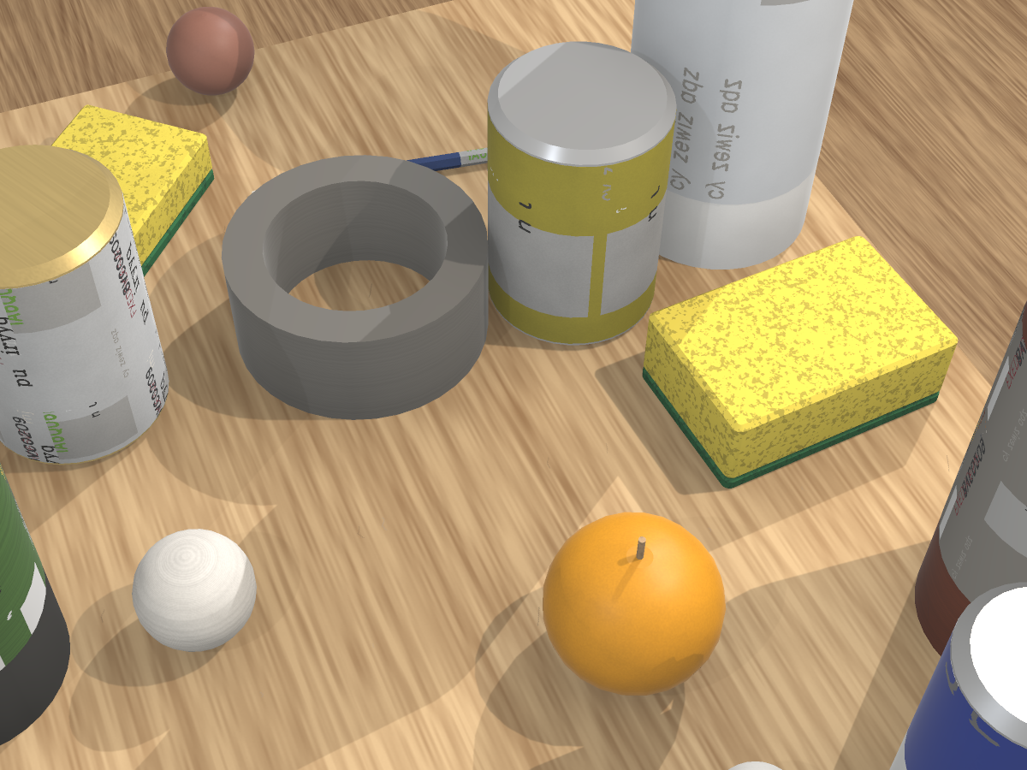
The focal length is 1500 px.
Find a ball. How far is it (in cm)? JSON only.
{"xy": [194, 590], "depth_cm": 51.9}
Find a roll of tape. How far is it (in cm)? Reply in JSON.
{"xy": [346, 228], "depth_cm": 66.2}
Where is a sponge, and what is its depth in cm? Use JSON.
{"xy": [795, 359], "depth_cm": 59.1}
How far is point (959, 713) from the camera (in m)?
0.401
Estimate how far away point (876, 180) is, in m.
2.095
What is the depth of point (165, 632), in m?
0.523
